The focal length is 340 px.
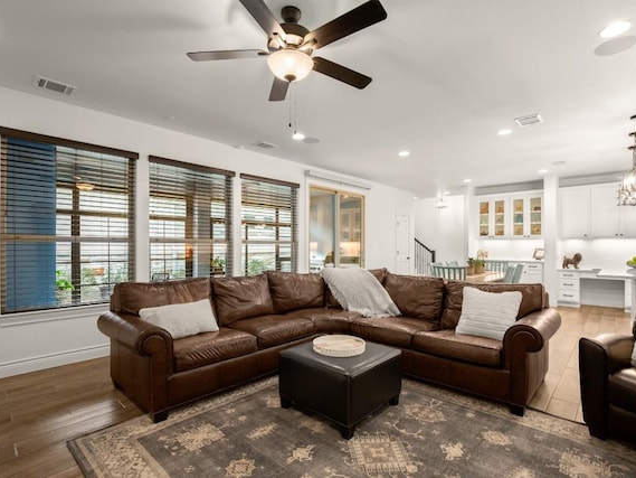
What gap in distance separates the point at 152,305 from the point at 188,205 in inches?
75.4

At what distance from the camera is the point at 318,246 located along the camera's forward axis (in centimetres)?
651

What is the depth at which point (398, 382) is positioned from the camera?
256cm

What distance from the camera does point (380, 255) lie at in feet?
25.7

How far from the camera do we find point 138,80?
3044 millimetres

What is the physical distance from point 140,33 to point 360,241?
560 centimetres

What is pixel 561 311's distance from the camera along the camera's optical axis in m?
6.38

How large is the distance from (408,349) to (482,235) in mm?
6096

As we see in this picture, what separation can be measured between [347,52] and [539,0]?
121cm

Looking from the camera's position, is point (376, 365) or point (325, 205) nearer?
point (376, 365)

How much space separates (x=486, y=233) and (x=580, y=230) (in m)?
1.78

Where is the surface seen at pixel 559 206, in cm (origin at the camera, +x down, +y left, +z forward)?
(-67, -499, 709)

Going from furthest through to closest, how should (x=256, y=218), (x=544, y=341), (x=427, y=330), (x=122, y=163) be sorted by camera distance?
1. (x=256, y=218)
2. (x=122, y=163)
3. (x=427, y=330)
4. (x=544, y=341)

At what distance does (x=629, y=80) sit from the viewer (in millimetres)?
2965

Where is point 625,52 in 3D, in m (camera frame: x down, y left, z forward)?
(-1.39, -2.28, 2.55)

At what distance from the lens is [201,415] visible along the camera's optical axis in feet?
8.06

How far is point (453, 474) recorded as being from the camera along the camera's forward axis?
183 centimetres

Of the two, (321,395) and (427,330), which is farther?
(427,330)

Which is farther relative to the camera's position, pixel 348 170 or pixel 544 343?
pixel 348 170

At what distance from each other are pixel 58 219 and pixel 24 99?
119cm

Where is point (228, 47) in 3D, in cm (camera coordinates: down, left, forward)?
(-143, 67, 257)

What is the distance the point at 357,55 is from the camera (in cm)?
261

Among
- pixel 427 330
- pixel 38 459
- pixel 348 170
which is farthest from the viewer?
pixel 348 170
